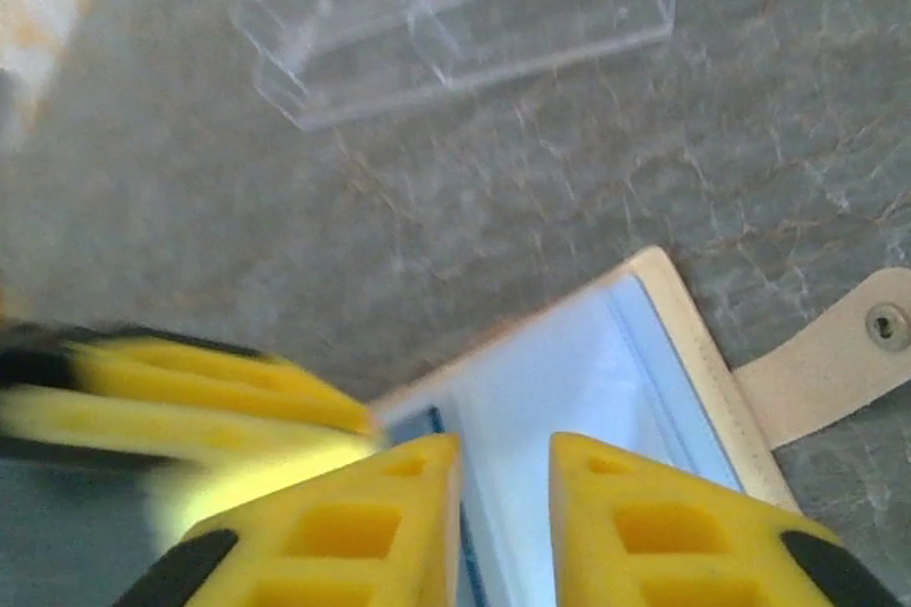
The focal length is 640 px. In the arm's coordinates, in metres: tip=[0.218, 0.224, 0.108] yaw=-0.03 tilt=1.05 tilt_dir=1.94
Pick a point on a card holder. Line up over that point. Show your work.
Card holder: at (596, 377)
Spot straight below the gripper: (707, 499)
Gap right in the image ≈ -0.026 m
Gap up in the image ≈ 0.033 m
Image right, in the arm's axes = (cos(yaw), sin(yaw)) = (cos(-0.03), sin(-0.03)) = (1.000, -0.030)
Image up, in the arm's axes = (-sin(yaw), cos(yaw)) = (0.030, 1.000)
Move = gap right * image right + gap up * image up = -0.026 * (1.000, -0.030) + 0.033 * (0.030, 1.000) = (-0.025, 0.034) m
Goal = tip + move = (0.218, 0.224) + (-0.025, 0.034) = (0.193, 0.258) m
Length of the move = sqrt((-0.025)^2 + 0.034^2) = 0.042 m
Already lined up (within 0.02 m)? 0.042 >= 0.02, so no
